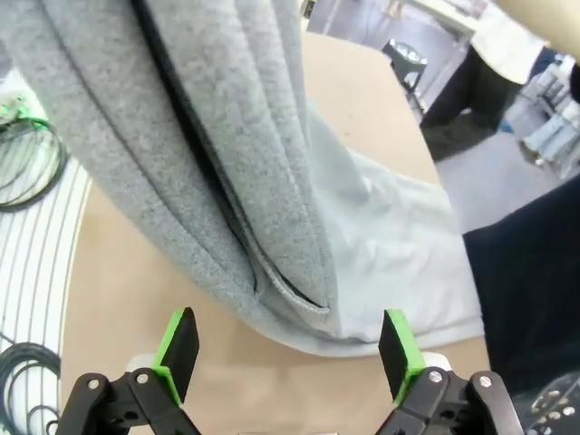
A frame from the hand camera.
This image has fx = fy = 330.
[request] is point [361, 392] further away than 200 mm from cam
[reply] yes
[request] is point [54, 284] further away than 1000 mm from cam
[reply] no
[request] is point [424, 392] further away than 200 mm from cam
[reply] no
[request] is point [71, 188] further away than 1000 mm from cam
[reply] no
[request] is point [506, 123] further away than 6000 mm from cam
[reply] no
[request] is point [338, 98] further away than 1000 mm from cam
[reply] no
